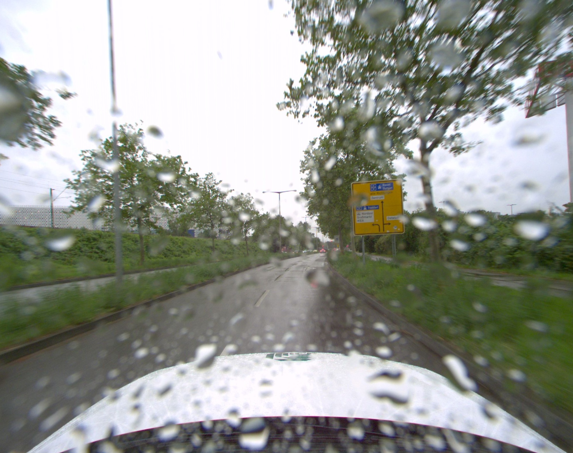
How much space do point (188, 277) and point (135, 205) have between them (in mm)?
16086

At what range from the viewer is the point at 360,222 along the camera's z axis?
1646 cm

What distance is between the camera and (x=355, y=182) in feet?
54.8

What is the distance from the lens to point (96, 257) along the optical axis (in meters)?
36.4

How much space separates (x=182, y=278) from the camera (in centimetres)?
1018

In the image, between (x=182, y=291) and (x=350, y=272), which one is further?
(x=350, y=272)

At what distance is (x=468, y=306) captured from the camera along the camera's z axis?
14.0 ft

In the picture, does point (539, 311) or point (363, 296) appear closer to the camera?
point (539, 311)

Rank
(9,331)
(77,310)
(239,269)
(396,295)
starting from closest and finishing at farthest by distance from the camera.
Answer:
(9,331), (77,310), (396,295), (239,269)

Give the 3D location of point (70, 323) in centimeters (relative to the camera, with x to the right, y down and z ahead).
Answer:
(-396, 175, 496)

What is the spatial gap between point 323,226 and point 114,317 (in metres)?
12.7

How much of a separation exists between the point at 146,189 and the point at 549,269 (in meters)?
23.0

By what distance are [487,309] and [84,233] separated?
163ft

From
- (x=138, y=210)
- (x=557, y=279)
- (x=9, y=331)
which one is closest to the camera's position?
(x=9, y=331)

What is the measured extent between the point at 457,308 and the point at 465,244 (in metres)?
16.9

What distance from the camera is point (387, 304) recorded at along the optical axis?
256 inches

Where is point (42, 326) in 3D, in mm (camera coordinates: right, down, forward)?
(-4104, 1654, 4547)

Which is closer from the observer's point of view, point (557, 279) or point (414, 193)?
point (557, 279)

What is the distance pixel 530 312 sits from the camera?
14.2ft

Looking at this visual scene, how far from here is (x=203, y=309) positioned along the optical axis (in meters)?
7.07

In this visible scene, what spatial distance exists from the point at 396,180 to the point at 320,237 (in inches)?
212

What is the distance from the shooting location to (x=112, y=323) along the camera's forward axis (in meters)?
5.72

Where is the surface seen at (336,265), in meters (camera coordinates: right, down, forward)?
(3.05, 2.41, 17.03)
